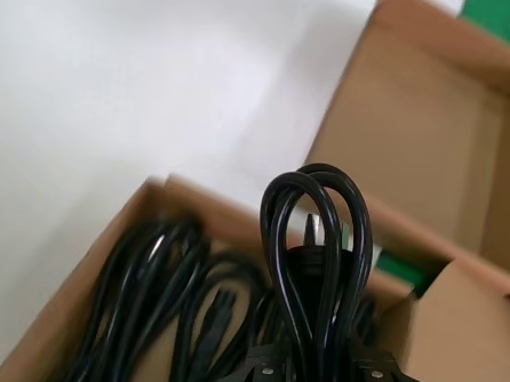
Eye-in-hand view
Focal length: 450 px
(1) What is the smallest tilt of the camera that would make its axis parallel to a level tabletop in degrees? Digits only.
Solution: 63
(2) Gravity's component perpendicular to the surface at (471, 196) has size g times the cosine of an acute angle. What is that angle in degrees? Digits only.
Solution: 3
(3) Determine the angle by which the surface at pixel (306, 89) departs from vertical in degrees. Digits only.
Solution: 90
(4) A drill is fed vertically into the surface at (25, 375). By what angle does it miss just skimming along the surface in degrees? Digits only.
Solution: 18
